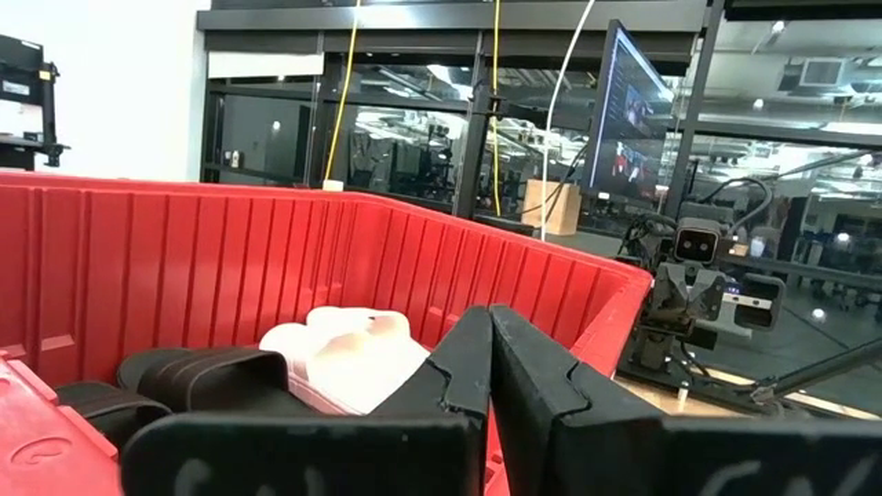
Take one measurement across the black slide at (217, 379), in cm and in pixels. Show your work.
Actual size ~ 15.0 cm
Edge pixels: (117, 376), (287, 382)
Apparent size = sqrt((287 - 117)**2 + (382 - 376)**2) = 170 px
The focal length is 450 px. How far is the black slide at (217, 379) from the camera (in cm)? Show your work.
Distance = focal length * actual size / apparent size = 450 * 15.0 / 170 = 39.7 cm
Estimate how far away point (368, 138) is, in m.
4.45
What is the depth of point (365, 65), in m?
4.27
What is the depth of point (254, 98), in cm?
499.7
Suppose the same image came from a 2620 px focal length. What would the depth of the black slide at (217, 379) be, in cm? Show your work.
Distance = focal length * actual size / apparent size = 2620 * 15.0 / 170 = 231.2 cm
